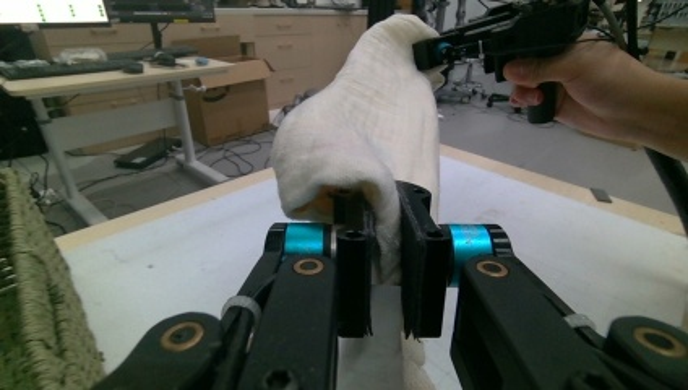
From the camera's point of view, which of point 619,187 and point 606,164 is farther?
point 606,164

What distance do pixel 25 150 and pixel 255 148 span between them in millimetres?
1386

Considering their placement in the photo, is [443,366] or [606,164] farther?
[606,164]

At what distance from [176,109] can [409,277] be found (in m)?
2.00

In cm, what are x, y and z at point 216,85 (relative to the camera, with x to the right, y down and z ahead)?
(-79.5, -68.3, 221.0)

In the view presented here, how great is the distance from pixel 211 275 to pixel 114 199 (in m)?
1.74

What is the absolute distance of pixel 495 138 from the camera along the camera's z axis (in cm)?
268.3

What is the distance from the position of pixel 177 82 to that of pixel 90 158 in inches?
36.83

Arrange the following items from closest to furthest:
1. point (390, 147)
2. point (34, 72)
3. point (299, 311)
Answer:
point (299, 311) < point (390, 147) < point (34, 72)

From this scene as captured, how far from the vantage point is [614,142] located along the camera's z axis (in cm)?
257.6

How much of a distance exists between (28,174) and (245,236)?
227.4 cm

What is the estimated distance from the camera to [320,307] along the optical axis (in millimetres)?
61

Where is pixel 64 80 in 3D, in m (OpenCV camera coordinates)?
(-0.963, -0.391, 1.204)

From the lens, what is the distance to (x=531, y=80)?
0.30 meters

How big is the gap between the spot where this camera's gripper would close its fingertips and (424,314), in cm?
3.7

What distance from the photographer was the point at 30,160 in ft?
7.13

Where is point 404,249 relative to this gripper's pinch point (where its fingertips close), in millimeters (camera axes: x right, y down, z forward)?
(6, 8, -17)

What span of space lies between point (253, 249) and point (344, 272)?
1.130 ft

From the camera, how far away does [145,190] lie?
185.9cm

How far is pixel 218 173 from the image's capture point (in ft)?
6.14

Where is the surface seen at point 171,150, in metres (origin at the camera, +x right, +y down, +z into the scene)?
(-1.089, -0.275, 2.224)

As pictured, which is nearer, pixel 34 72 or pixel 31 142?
pixel 34 72

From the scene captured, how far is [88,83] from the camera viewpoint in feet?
3.88

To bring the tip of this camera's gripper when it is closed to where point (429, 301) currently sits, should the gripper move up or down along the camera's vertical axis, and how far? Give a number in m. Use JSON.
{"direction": "down", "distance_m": 0.019}

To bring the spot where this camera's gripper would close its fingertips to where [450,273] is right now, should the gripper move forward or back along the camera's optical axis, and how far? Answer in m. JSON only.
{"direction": "back", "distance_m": 0.030}

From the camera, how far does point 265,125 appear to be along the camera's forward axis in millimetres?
2619

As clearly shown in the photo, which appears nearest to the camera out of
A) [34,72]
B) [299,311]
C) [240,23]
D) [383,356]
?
[299,311]
